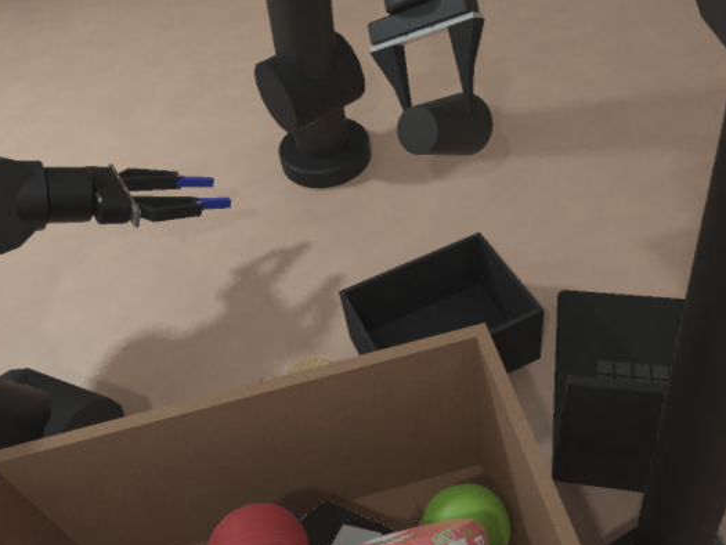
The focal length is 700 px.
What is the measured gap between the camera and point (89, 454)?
556 millimetres

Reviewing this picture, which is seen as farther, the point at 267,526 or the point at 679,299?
the point at 679,299

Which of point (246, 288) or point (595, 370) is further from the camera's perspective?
point (246, 288)

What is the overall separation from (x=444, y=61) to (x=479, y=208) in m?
0.380

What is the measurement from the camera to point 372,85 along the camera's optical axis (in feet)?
3.917

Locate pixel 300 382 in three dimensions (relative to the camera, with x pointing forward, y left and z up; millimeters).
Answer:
(548, 47, -84)

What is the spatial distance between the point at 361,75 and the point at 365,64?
1.012ft

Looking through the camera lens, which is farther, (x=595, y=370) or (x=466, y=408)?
(x=595, y=370)

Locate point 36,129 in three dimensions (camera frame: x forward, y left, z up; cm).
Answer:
(123.7, 57.2, 25.2)

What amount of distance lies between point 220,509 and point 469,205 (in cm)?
51.7

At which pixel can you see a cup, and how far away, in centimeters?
(445,126), 69.9 centimeters

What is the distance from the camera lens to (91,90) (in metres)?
1.301

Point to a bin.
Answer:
(447,303)

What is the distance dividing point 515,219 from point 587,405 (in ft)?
1.437

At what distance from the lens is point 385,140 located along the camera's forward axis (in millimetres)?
1088

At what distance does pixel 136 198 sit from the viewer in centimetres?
79.0

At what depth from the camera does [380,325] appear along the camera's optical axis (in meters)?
0.843

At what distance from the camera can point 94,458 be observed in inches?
22.10

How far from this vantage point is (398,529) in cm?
68.3
